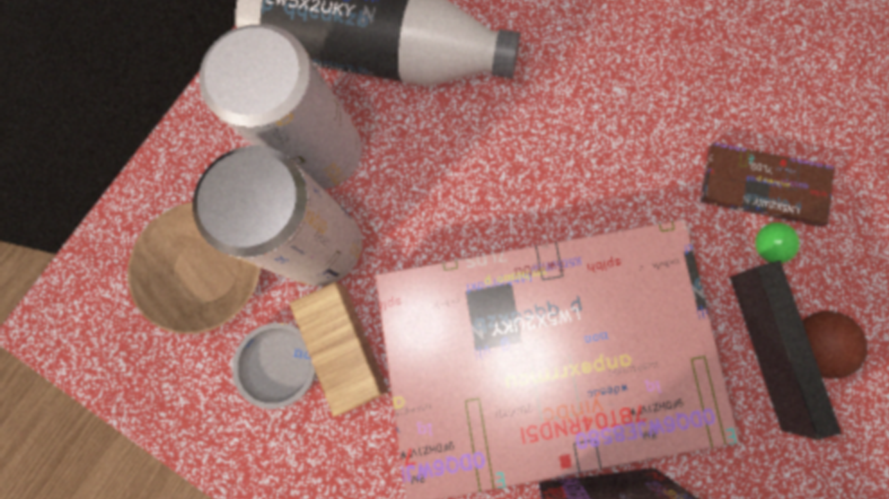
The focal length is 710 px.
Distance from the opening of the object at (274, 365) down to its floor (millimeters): 10
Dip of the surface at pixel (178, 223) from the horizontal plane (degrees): 42
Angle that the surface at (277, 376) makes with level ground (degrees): 0
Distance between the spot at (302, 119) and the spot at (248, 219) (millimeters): 60
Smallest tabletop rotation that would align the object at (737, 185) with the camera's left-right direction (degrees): 13
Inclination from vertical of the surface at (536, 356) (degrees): 90
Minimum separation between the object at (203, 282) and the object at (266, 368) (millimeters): 14
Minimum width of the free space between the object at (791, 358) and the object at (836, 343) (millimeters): 4
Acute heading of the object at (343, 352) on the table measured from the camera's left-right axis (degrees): 66
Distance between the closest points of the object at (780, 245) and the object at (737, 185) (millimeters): 6
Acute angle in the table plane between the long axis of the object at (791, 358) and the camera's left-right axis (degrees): 76
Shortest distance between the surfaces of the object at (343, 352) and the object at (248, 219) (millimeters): 5
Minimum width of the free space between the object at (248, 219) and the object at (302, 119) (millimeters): 9
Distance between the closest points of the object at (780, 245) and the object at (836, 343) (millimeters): 33
